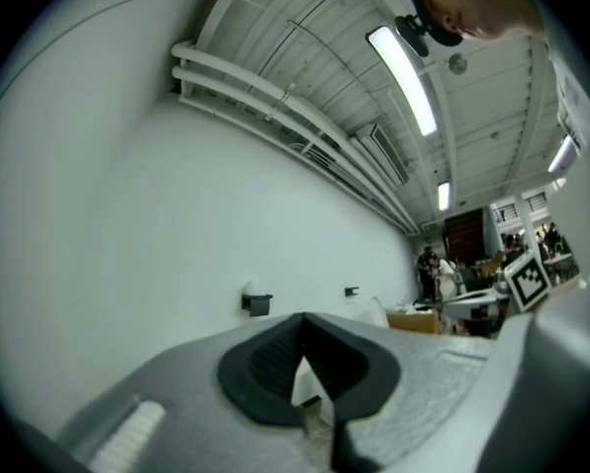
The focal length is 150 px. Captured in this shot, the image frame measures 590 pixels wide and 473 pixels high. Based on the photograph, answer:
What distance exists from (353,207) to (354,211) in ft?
0.256

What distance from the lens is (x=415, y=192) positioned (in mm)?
2901

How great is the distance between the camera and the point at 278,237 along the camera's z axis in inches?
54.29

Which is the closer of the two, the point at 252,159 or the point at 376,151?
the point at 252,159

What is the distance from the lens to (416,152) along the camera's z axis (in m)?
1.879

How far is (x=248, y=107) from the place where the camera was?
149.0cm

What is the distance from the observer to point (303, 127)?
1405mm

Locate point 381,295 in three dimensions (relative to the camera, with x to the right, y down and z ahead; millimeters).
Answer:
(1587, 1085, 2394)

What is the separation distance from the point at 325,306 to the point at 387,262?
7.039 feet

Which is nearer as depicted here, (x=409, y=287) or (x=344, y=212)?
(x=344, y=212)

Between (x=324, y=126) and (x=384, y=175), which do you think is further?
(x=384, y=175)

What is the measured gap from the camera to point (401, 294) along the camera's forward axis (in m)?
3.082

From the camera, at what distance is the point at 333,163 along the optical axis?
1996mm

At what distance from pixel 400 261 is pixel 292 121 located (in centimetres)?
399.9

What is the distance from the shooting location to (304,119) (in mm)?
1518

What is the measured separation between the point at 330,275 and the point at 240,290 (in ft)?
3.437

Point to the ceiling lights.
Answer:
(407, 79)

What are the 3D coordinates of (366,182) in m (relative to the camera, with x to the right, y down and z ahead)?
(1.161, -0.872, 2.214)
